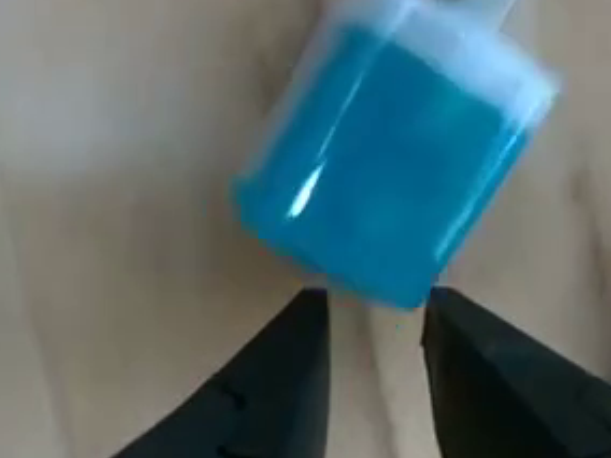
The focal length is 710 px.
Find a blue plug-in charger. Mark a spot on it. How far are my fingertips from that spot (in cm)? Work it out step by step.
Where the fingertips would meet: at (391, 326), depth ≈ 10.9 cm
Blue plug-in charger: at (409, 112), depth ≈ 8.7 cm
Ahead = object depth - fingertip depth = 8.7 - 10.9 = -2.2 cm
Right of the fingertips ≈ 0.0 cm
Down from the fingertips ≈ -3.0 cm
Straight-line distance = √(ahead² + right² + down²) = √((-2.2)² + 0.0² + (-3.0)²) = 3.7 cm
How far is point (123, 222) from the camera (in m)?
0.115
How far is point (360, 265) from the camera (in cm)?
9.1
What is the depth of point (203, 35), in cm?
11.0
